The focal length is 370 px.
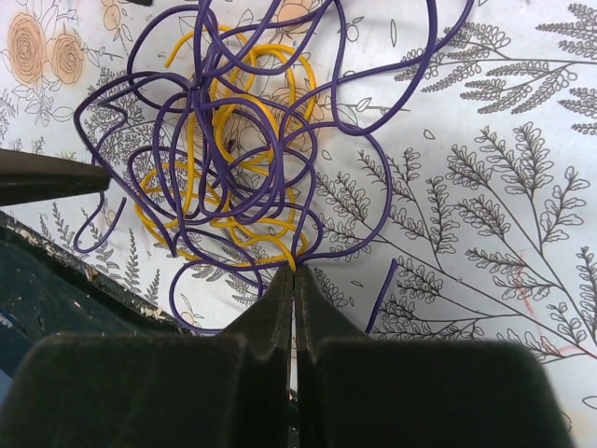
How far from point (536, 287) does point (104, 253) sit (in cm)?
21.5

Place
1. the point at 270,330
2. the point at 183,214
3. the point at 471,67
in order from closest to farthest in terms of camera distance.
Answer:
the point at 270,330 → the point at 471,67 → the point at 183,214

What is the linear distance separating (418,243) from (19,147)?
0.847 ft

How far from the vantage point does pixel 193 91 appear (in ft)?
0.448

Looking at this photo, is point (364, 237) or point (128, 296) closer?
point (364, 237)

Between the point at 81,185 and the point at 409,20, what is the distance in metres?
0.113

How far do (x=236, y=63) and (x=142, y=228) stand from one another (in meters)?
0.110

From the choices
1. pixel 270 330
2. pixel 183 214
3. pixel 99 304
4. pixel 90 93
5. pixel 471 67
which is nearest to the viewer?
pixel 270 330

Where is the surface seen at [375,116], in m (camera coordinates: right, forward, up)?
(0.027, 0.128, 0.039)

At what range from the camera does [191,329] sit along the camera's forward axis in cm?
19.0

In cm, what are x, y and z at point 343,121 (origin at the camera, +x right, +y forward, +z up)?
(1.6, 13.4, 3.9)

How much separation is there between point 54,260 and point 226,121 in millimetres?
195

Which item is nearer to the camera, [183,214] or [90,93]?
[183,214]

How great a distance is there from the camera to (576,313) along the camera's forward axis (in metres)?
0.110

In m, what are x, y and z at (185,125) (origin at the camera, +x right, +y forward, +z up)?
(-0.052, 0.167, 0.047)

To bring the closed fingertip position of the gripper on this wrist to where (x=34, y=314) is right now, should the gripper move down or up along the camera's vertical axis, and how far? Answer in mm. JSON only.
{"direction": "down", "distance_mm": 45}

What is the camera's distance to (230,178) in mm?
155

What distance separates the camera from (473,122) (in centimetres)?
11.5

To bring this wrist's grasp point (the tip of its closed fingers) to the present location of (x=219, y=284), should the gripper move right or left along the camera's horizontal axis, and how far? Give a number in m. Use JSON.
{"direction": "left", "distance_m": 0.037}

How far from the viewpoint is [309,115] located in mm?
139

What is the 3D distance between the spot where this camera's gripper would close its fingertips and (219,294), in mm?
48

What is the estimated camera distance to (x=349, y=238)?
0.463ft

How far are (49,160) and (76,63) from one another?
128 mm

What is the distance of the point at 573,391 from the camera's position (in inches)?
4.50

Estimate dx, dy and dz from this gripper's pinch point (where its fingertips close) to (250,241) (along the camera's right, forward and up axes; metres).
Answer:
(-0.020, 0.012, 0.013)

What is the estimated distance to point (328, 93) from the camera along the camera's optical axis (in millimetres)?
135

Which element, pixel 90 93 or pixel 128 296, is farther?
pixel 128 296
